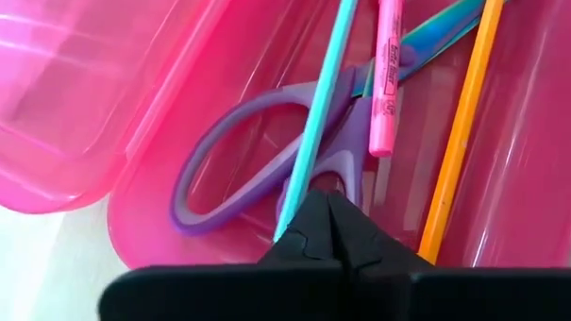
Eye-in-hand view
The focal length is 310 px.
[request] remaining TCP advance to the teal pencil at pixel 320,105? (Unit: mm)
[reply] 14 mm
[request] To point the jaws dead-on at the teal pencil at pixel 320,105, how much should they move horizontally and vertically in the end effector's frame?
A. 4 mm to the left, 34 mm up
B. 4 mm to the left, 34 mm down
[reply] A
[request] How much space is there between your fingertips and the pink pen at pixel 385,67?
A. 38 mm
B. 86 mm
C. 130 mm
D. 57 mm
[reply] D
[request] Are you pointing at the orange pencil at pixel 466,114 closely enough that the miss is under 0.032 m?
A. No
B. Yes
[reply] A
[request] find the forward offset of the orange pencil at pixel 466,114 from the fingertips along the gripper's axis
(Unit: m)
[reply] 0.020 m
